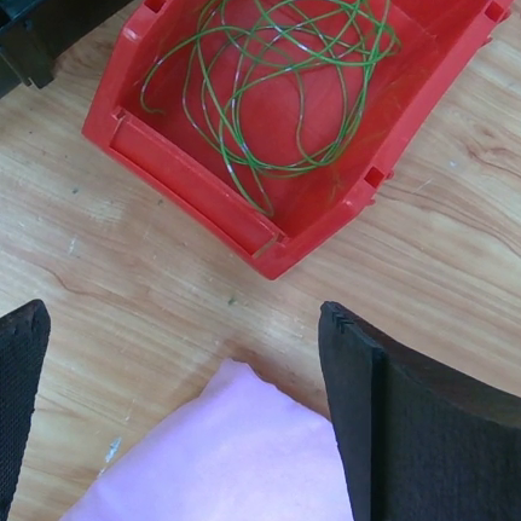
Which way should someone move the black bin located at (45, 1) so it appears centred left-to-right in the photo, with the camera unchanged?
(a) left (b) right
(b)
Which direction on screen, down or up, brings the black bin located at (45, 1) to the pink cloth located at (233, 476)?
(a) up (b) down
(b)
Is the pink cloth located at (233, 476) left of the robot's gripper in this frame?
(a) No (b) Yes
(a)
